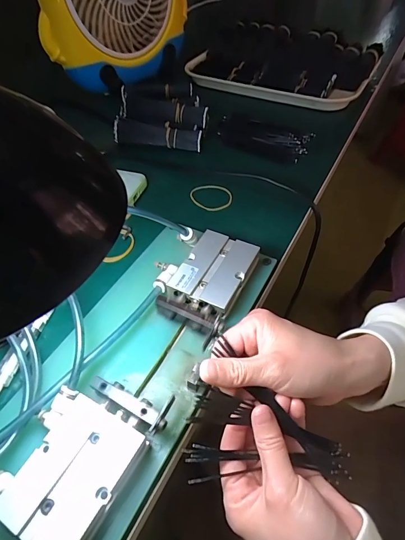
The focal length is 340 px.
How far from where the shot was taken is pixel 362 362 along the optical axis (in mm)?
231

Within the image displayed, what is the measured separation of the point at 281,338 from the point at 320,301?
2.819ft

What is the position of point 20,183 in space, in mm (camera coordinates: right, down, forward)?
(-69, -32, 127)

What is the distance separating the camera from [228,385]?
21.9 cm

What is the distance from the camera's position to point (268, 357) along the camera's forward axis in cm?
22.3

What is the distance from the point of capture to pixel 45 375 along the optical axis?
9.48 inches

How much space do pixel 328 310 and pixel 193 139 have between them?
76.4 cm

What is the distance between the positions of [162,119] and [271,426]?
41.0 cm

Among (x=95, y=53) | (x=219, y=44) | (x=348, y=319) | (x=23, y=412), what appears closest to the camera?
(x=23, y=412)

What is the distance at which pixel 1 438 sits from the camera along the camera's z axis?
215mm

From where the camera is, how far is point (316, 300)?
1036 millimetres

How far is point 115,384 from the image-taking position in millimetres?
236

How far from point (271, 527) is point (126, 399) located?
114 millimetres

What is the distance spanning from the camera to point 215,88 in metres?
0.577

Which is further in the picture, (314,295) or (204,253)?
(314,295)

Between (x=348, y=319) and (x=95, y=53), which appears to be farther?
(x=348, y=319)

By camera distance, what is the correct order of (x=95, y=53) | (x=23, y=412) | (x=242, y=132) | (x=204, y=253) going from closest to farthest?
1. (x=23, y=412)
2. (x=204, y=253)
3. (x=242, y=132)
4. (x=95, y=53)

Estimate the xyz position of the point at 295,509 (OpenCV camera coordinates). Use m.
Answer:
(0.053, 0.138, 0.194)

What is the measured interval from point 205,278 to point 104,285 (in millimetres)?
99

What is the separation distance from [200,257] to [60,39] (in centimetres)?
43.4

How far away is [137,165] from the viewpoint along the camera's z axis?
1.464ft

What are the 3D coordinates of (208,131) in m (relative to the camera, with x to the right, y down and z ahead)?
(0.009, -0.194, 0.473)

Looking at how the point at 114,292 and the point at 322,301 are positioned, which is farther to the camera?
the point at 322,301
